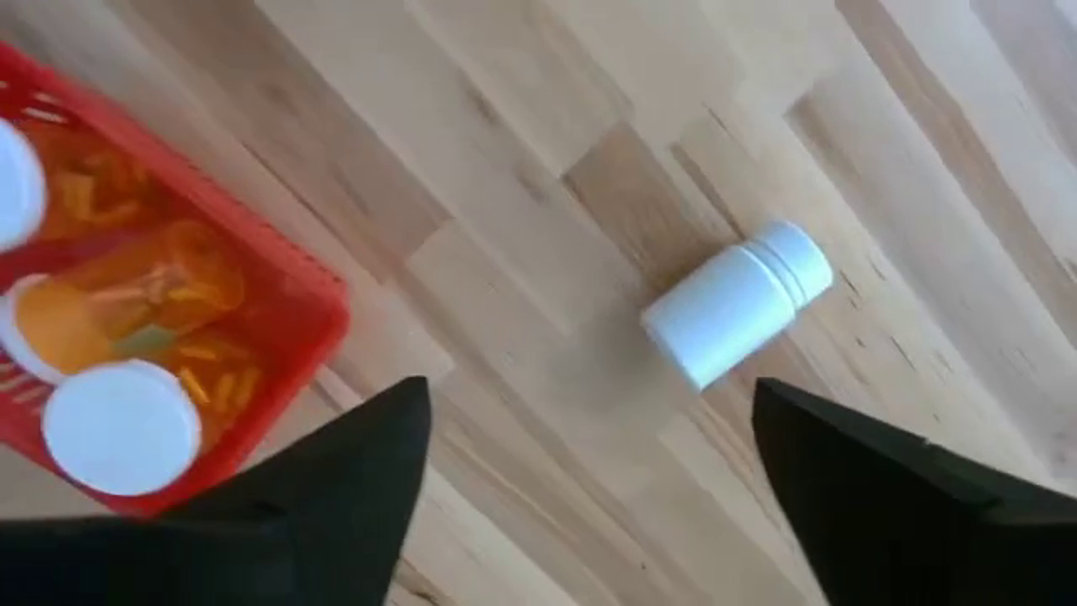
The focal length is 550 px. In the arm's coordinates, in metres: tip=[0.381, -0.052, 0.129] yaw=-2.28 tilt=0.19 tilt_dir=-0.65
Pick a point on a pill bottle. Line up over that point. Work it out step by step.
Pill bottle: at (88, 317)
Where the gripper would land: (574, 293)
Error right in the picture ≈ -0.179 m
Error up in the picture ≈ -0.002 m
Picture right, in the arm's axes = (cos(yaw), sin(yaw)) = (cos(-2.28), sin(-2.28)) = (-0.651, -0.759)
Picture up, in the arm's axes = (-sin(yaw), cos(yaw)) = (0.759, -0.651)
Move = error right × picture right + error up × picture up = -0.179 × (-0.651, -0.759) + (-0.002) × (0.759, -0.651) = (0.115, 0.137) m
New position = tip + move = (0.381, -0.052) + (0.115, 0.137) = (0.496, 0.085) m
Length of the move = √(0.115² + 0.137²) = 0.179 m
Lined up already (within 0.02 m)? 0.179 ≥ 0.02, so no
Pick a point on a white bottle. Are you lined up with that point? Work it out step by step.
White bottle: at (734, 303)
Where the gripper would land: (574, 293)
Error right in the picture ≈ 0.060 m
Error up in the picture ≈ 0.002 m
Picture right, in the arm's axes = (cos(yaw), sin(yaw)) = (cos(-2.28), sin(-2.28)) = (-0.651, -0.759)
Picture up, in the arm's axes = (-sin(yaw), cos(yaw)) = (0.759, -0.651)
Move = error right × picture right + error up × picture up = 0.060 × (-0.651, -0.759) + 0.002 × (0.759, -0.651) = (-0.038, -0.047) m
New position = tip + move = (0.381, -0.052) + (-0.038, -0.047) = (0.343, -0.099) m
Length of the move = √((-0.038)² + (-0.047)²) = 0.060 m
Lined up (within 0.02 m)? 0.060 ≥ 0.02, so no
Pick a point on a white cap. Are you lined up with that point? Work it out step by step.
White cap: at (122, 423)
Where the gripper would land: (574, 293)
Error right in the picture ≈ -0.151 m
Error up in the picture ≈ -0.032 m
Picture right, in the arm's axes = (cos(yaw), sin(yaw)) = (cos(-2.28), sin(-2.28)) = (-0.651, -0.759)
Picture up, in the arm's axes = (-sin(yaw), cos(yaw)) = (0.759, -0.651)
Move = error right × picture right + error up × picture up = -0.151 × (-0.651, -0.759) + (-0.032) × (0.759, -0.651) = (0.074, 0.135) m
New position = tip + move = (0.381, -0.052) + (0.074, 0.135) = (0.455, 0.083) m
Length of the move = √(0.074² + 0.135²) = 0.154 m
Lined up (within 0.02 m)? 0.154 ≥ 0.02, so no
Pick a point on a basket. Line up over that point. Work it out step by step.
Basket: at (297, 305)
Where the gripper would land: (574, 293)
Error right in the picture ≈ -0.122 m
Error up in the picture ≈ -0.004 m
Picture right, in the arm's axes = (cos(yaw), sin(yaw)) = (cos(-2.28), sin(-2.28)) = (-0.651, -0.759)
Picture up, in the arm's axes = (-sin(yaw), cos(yaw)) = (0.759, -0.651)
Move = error right × picture right + error up × picture up = -0.122 × (-0.651, -0.759) + (-0.004) × (0.759, -0.651) = (0.076, 0.095) m
New position = tip + move = (0.381, -0.052) + (0.076, 0.095) = (0.457, 0.043) m
Length of the move = √(0.076² + 0.095²) = 0.122 m
Lined up already (within 0.02 m)? 0.122 ≥ 0.02, so no
